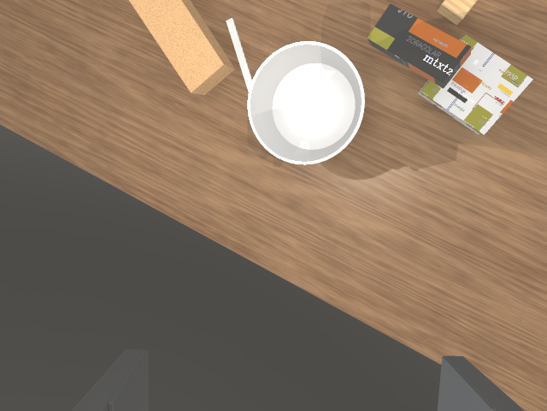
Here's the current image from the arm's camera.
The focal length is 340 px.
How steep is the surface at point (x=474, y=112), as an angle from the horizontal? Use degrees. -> 0
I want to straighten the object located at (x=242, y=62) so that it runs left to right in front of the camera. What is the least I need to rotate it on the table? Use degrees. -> 72
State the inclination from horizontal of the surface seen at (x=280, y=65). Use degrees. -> 83
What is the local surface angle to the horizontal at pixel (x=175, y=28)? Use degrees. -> 0
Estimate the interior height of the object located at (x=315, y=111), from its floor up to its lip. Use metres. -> 0.075
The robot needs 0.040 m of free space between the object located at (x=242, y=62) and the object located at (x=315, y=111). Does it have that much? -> No
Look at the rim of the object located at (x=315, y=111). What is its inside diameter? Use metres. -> 0.130
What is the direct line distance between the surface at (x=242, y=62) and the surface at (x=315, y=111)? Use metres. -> 0.123
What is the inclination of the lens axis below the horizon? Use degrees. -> 70
